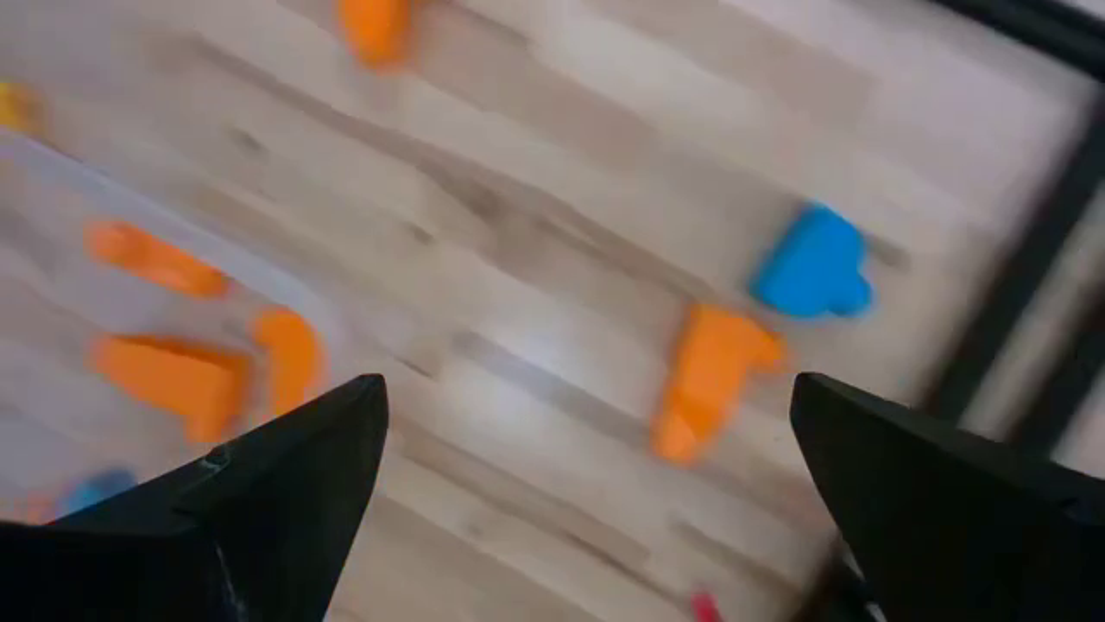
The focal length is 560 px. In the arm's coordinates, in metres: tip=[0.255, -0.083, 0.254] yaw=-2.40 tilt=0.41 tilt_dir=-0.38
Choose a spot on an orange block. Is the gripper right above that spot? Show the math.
Orange block: at (727, 348)
Going straight down, the gripper lands at: (642, 337)
Error right in the picture ≈ 0.050 m
Error up in the picture ≈ -0.004 m
Picture right, in the arm's axes = (cos(yaw), sin(yaw)) = (cos(-2.40), sin(-2.40)) = (-0.737, -0.675)
Picture up, in the arm's axes = (-sin(yaw), cos(yaw)) = (0.675, -0.737)
Move = error right · picture right + error up · picture up = 0.050 · (-0.737, -0.675) + (-0.004) · (0.675, -0.737) = (-0.040, -0.031) m
Target = tip + move = (0.255, -0.083) + (-0.040, -0.031) = (0.215, -0.114) m
Distance to move = √((-0.040)² + (-0.031)²) = 0.051 m
Lined up (within 0.02 m)? 0.051 ≥ 0.02, so no
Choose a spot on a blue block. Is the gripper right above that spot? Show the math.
Blue block: at (812, 284)
Going straight down, the gripper lands at: (642, 337)
Error right in the picture ≈ 0.098 m
Error up in the picture ≈ 0.033 m
Picture right, in the arm's axes = (cos(yaw), sin(yaw)) = (cos(-2.40), sin(-2.40)) = (-0.737, -0.675)
Picture up, in the arm's axes = (-sin(yaw), cos(yaw)) = (0.675, -0.737)
Move = error right · picture right + error up · picture up = 0.098 · (-0.737, -0.675) + 0.033 · (0.675, -0.737) = (-0.050, -0.090) m
Target = tip + move = (0.255, -0.083) + (-0.050, -0.090) = (0.205, -0.173) m
Distance to move = √((-0.050)² + (-0.090)²) = 0.103 m
Lined up (within 0.02 m)? 0.103 ≥ 0.02, so no
